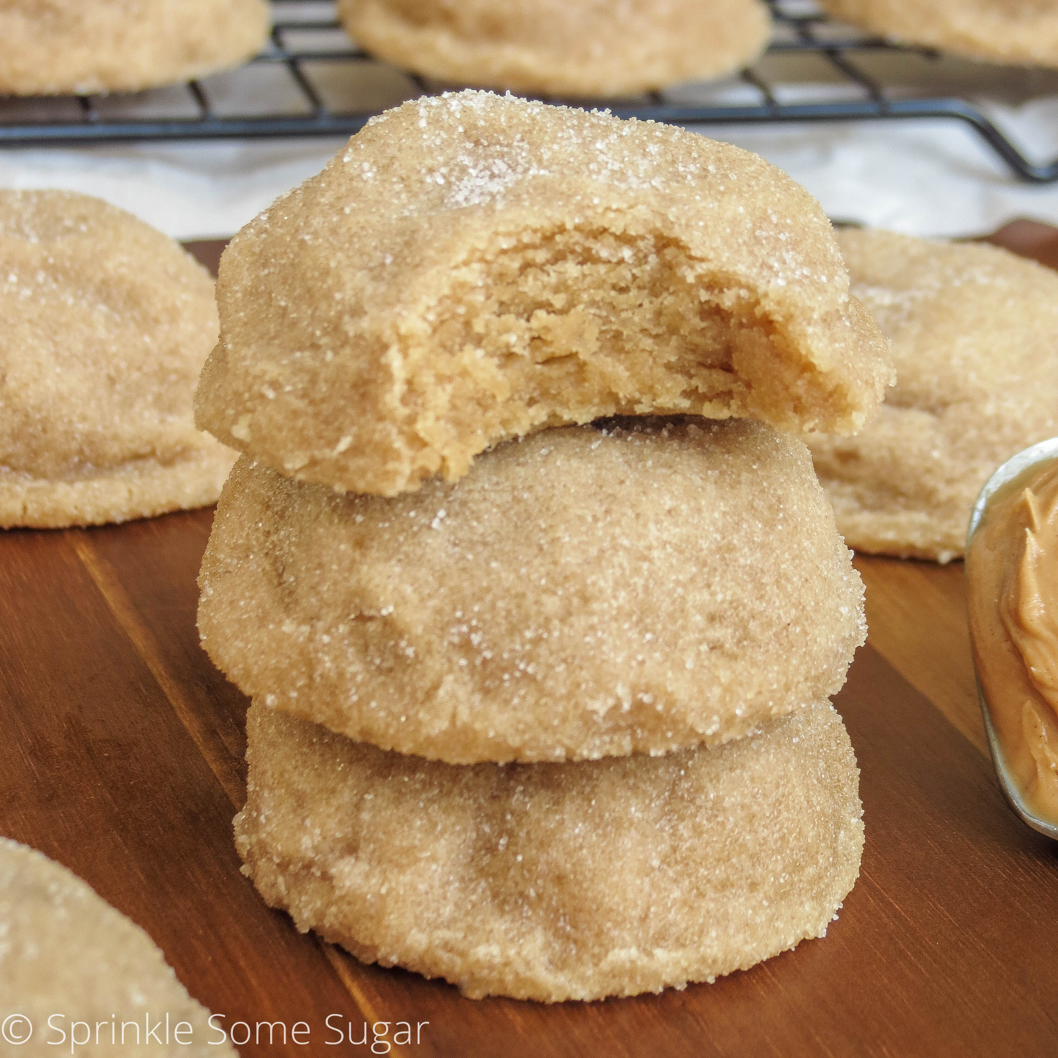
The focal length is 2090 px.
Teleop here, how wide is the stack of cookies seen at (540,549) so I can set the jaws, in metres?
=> approx. 0.066 metres
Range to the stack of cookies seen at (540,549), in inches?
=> approx. 8.4 inches
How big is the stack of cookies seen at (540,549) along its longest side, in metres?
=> approx. 0.093 metres
